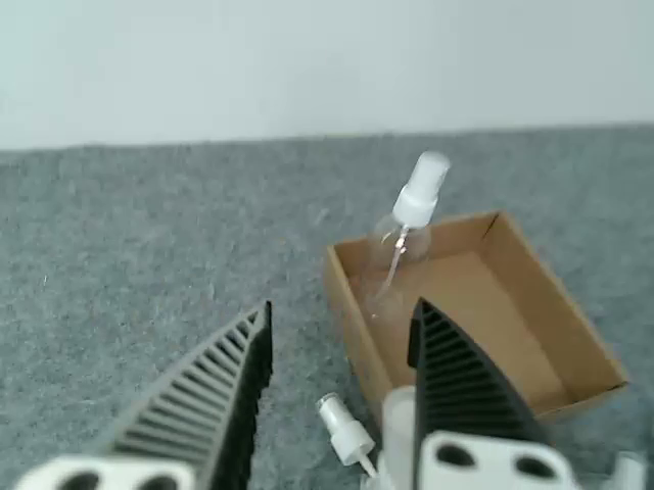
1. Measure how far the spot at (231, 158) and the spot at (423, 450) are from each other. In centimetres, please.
44cm
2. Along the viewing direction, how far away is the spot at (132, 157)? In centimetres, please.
47cm
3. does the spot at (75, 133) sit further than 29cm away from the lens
yes
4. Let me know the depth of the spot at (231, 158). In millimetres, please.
479mm
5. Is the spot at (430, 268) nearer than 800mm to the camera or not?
yes
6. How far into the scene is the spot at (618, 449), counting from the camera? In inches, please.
12in
